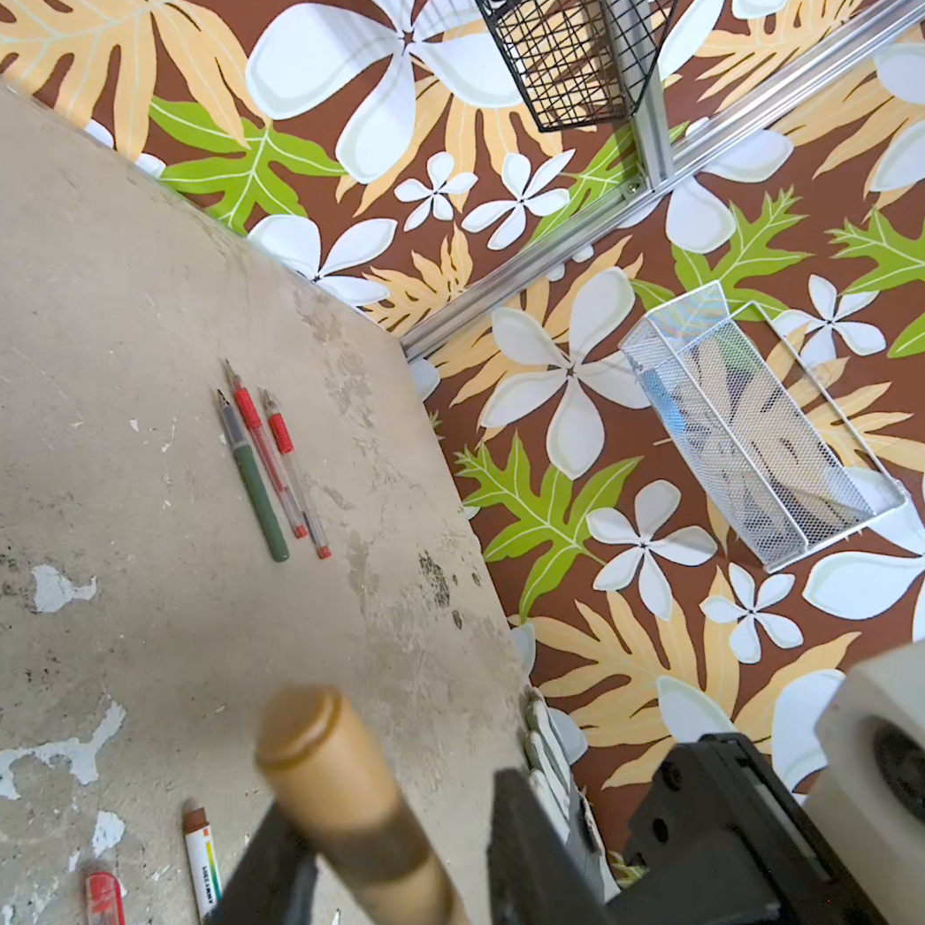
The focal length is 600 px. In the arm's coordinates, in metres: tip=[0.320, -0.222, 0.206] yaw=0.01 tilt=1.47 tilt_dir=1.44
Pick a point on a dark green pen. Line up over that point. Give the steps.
Dark green pen: at (227, 411)
Going straight down, the gripper lands: left of the image
Gap right in the image: about 0.025 m
Gap up in the image: about 0.316 m
Image right, in the arm's axes = (cos(yaw), sin(yaw)) = (cos(0.01), sin(0.01)) = (1.000, 0.010)
Image up, in the arm's axes = (-sin(yaw), cos(yaw)) = (-0.010, 1.000)
Move = gap right * image right + gap up * image up = 0.025 * (1.000, 0.010) + 0.316 * (-0.010, 1.000) = (0.022, 0.316) m
Goal = tip + move = (0.320, -0.222) + (0.022, 0.316) = (0.342, 0.094) m
Length of the move = sqrt(0.022^2 + 0.316^2) = 0.317 m
Lined up before moving (within 0.02 m)? 0.317 >= 0.02, so no
